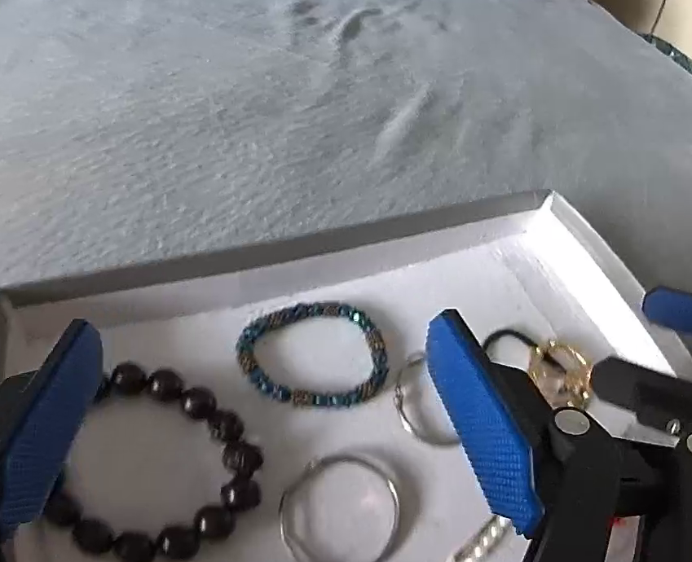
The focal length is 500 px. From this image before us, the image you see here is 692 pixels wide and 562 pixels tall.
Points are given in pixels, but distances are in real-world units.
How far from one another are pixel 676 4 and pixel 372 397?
1.499 metres

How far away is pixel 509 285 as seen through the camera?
26.7 centimetres

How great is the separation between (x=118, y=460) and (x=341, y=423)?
0.289ft

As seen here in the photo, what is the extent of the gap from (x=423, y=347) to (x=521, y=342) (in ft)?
0.178

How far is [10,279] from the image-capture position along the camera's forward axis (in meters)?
0.203

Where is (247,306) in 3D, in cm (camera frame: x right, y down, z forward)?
(-4.4, 1.2, 22.4)

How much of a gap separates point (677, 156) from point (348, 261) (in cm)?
43.0

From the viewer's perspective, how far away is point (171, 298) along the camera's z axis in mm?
203

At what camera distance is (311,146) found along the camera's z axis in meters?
0.322

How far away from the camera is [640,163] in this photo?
41.4 centimetres

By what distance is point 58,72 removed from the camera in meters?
0.316

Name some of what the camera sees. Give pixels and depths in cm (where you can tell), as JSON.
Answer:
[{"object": "black bead bracelet", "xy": [157, 466]}, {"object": "tray", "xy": [585, 242], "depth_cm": 26.2}, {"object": "grey bed cover", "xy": [104, 111], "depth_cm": 29.8}, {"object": "silver hoop", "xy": [341, 511]}]

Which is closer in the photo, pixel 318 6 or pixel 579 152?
pixel 579 152

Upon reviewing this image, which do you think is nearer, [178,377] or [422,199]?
[178,377]

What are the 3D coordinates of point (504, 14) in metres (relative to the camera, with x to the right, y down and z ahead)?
(0.246, -0.372, 0.632)

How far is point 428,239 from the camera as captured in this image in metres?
0.252

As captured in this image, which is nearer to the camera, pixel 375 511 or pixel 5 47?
pixel 375 511

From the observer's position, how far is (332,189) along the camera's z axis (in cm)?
29.9
